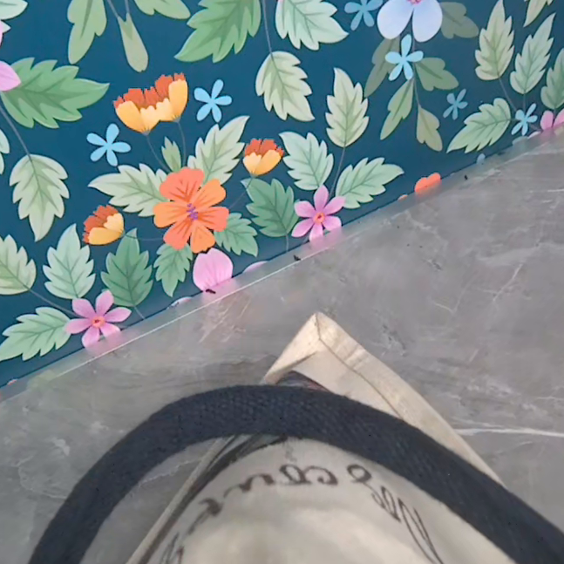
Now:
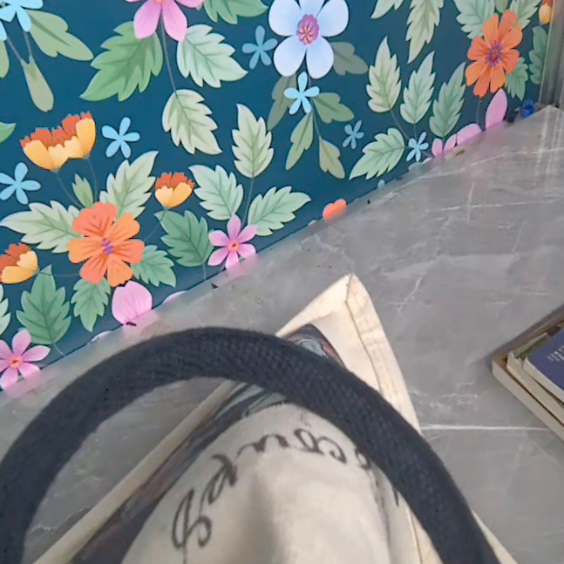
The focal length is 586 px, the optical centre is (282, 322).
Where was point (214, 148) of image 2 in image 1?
[306, 115]
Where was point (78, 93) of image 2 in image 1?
[172, 53]
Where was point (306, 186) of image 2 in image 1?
[400, 157]
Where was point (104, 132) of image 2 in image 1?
[196, 95]
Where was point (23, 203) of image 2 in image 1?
[112, 165]
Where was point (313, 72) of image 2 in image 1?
[418, 35]
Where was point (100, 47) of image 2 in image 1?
[198, 5]
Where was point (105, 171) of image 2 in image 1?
[194, 135]
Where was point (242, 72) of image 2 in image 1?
[343, 34]
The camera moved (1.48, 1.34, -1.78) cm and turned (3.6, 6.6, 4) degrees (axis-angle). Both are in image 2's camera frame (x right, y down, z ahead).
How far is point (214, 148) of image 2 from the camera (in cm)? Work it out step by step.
Match in image 1: (306, 115)
Lens distortion: small, but non-square pixels can throw off triangulation
Depth: about 56.2 cm
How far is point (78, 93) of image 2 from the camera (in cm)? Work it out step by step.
Match in image 1: (172, 53)
Lens distortion: small, but non-square pixels can throw off triangulation
Depth: about 48.0 cm
